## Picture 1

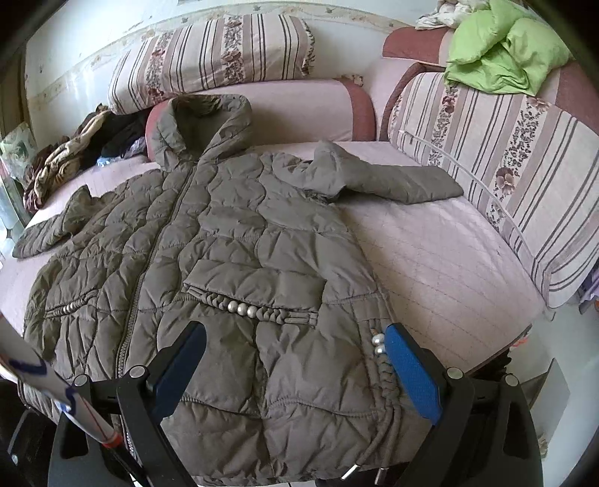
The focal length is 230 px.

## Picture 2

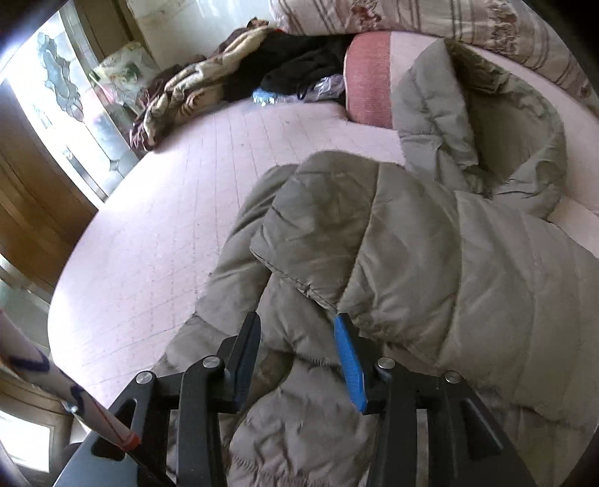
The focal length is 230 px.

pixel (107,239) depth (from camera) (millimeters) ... 327
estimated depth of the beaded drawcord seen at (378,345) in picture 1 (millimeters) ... 167
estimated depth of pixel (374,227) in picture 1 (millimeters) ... 351
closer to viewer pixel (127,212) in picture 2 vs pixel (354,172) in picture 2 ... pixel (354,172) in picture 2
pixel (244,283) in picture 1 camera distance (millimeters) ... 220
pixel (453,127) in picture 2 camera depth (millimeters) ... 172
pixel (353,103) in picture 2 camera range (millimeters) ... 390
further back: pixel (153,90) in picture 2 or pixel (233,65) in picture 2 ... pixel (153,90) in picture 2
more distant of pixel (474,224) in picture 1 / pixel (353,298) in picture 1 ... pixel (474,224) in picture 1
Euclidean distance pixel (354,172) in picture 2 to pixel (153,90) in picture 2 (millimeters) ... 867
